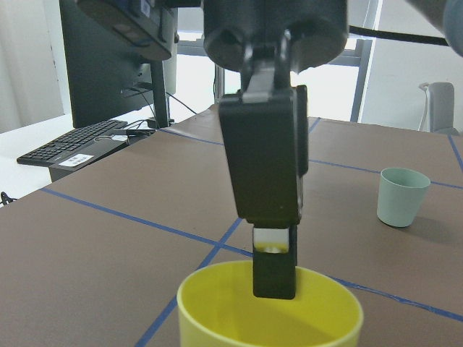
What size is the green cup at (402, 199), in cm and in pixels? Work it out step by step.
Physical size ≈ 10.2 cm
Endpoints: (399, 226), (406, 169)
Size in the image = √((406 − 399)² + (226 − 169)²) = 57 px
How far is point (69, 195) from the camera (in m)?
0.65
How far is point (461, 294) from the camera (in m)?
0.44
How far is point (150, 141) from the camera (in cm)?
91.5
